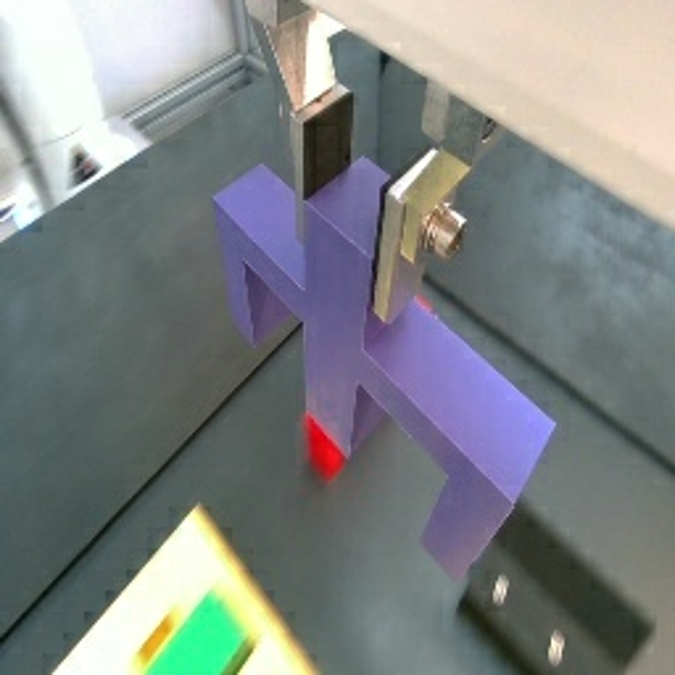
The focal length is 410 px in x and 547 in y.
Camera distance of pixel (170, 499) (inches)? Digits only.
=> 16.0
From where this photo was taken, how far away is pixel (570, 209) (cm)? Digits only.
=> 46.2
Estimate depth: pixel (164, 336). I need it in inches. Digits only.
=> 16.4
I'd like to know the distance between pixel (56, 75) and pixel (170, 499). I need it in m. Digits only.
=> 0.352
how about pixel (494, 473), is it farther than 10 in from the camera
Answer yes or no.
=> no
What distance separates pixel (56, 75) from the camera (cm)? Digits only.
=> 42.8
